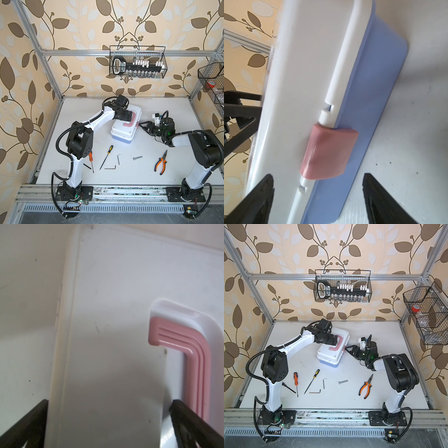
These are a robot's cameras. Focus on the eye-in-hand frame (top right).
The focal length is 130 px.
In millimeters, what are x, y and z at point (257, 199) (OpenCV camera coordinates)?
(-44, 46, 66)

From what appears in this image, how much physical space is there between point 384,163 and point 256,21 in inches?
25.58

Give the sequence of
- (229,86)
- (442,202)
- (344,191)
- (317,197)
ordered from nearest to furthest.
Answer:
(442,202) < (317,197) < (344,191) < (229,86)

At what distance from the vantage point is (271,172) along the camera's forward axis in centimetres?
11.0

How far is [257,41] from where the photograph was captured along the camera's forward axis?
2.031ft

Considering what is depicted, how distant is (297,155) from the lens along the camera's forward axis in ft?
0.378

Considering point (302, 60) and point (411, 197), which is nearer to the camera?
point (302, 60)

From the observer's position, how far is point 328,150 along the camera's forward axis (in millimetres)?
120

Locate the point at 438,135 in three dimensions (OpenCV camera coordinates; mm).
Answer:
(81, 18, 116)

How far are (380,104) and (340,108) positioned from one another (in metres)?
0.056

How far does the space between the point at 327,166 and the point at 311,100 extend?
6.4 cm

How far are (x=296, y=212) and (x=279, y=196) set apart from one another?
2.8 centimetres

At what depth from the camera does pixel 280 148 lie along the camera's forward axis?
10.6 cm

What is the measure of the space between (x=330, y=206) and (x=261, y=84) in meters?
0.706

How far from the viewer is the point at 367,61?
11.6 centimetres

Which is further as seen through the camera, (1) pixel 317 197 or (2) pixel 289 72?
(1) pixel 317 197

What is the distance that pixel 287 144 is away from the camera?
108 mm

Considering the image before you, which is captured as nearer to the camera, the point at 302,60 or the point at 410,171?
the point at 302,60

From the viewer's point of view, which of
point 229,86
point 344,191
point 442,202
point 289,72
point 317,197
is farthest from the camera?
point 229,86

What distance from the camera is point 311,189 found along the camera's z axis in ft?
0.428

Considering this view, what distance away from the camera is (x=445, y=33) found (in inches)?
4.70

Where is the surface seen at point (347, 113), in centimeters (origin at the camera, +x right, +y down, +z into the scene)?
(1.1, 0.1, 12.7)
